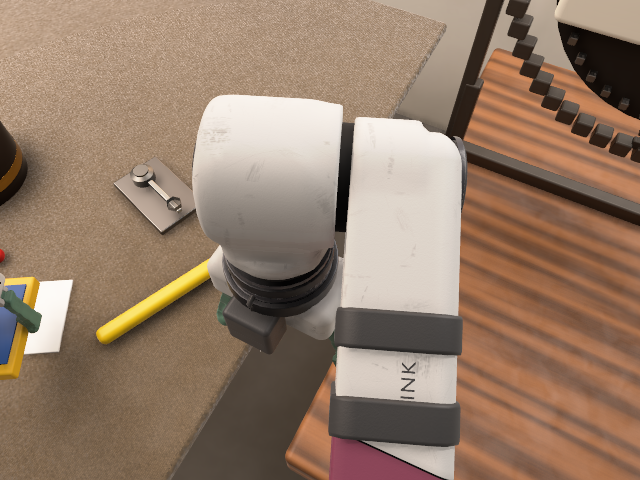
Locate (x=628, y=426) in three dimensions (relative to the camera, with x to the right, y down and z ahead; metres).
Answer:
(0.459, 0.277, 0.750)

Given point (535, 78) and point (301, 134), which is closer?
point (301, 134)

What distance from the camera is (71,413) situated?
29.73 inches

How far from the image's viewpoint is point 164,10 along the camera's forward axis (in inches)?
50.24

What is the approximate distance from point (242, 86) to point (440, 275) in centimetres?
102.3

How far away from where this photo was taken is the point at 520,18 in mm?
747

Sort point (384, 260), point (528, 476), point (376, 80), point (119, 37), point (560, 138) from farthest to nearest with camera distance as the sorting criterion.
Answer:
point (119, 37) → point (376, 80) → point (560, 138) → point (528, 476) → point (384, 260)

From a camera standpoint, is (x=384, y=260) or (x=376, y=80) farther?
(x=376, y=80)

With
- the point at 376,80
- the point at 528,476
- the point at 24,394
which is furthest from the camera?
the point at 376,80

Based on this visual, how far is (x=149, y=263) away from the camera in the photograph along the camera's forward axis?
891 mm

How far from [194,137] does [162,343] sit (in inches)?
17.62

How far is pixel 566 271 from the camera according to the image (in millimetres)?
887

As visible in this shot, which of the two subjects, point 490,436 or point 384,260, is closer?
point 384,260

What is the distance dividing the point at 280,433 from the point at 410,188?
4.512 ft

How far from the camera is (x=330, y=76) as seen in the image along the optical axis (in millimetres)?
1150

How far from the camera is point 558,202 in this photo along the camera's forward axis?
38.03 inches

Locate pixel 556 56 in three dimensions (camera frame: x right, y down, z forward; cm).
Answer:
(75.6, -58.7, 161.2)

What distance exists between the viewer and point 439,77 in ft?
6.179

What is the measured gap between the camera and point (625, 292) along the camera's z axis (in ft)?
2.841

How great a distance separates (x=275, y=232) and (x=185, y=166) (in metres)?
0.841

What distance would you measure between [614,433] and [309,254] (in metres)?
0.720

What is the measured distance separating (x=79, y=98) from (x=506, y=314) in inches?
38.71

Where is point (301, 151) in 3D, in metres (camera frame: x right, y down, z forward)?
(-0.007, -0.036, 0.203)
